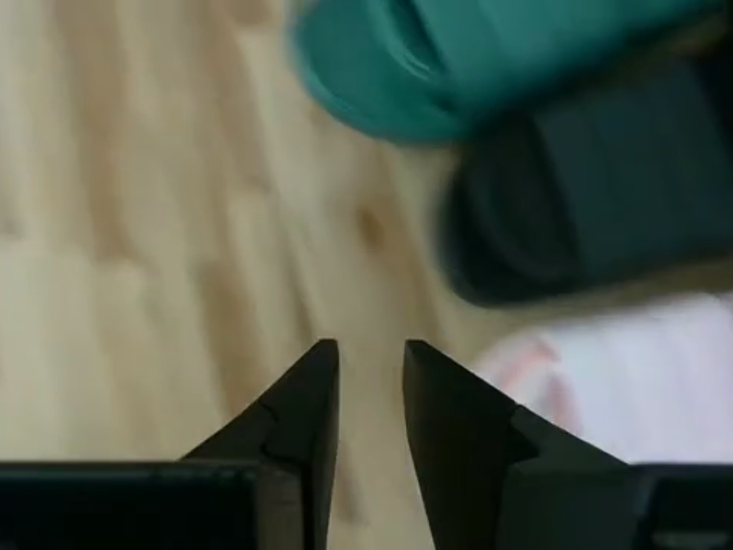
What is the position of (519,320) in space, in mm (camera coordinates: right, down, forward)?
(124, 37, 412)

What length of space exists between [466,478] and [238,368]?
0.349 m

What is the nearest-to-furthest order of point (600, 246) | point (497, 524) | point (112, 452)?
point (497, 524) → point (600, 246) → point (112, 452)

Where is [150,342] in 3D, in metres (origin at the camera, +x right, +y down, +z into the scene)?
(-0.178, 0.056, 0.395)

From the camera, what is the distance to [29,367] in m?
0.388

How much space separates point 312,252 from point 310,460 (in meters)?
0.357

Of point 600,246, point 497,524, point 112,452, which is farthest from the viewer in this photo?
point 112,452

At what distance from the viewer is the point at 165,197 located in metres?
0.414

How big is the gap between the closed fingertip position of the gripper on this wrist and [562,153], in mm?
158

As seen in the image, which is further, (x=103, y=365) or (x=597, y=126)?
(x=103, y=365)

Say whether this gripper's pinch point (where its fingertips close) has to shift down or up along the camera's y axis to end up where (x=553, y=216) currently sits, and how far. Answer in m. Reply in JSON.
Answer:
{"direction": "up", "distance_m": 0.046}

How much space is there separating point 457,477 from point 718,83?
0.768 ft

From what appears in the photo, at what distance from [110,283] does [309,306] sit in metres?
0.168

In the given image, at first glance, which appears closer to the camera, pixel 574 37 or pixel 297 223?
pixel 574 37

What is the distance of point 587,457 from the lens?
6.4 centimetres

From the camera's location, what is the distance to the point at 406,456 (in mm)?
391

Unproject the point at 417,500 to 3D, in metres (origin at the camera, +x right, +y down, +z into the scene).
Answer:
(0.039, 0.176, 0.387)

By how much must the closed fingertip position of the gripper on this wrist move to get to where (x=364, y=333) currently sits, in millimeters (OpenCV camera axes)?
(-6, 28, 294)

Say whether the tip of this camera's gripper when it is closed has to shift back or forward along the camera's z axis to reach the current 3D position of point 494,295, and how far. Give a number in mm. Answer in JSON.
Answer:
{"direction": "forward", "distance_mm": 134}

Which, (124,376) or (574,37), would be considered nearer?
(574,37)

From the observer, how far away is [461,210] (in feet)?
0.796

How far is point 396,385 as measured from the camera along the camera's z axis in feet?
1.310

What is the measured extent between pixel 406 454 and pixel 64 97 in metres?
0.427

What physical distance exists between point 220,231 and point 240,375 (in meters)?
0.121

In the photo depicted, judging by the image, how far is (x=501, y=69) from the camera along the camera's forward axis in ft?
0.745

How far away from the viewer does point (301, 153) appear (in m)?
0.424

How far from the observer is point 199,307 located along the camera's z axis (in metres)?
0.402
